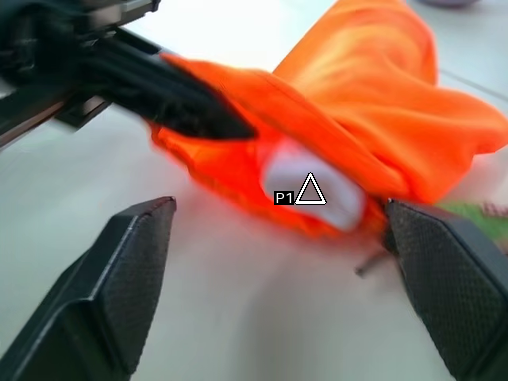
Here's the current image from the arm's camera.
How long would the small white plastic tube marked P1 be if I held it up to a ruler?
About 1.7 inches.
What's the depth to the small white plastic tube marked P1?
About 4.7 inches.
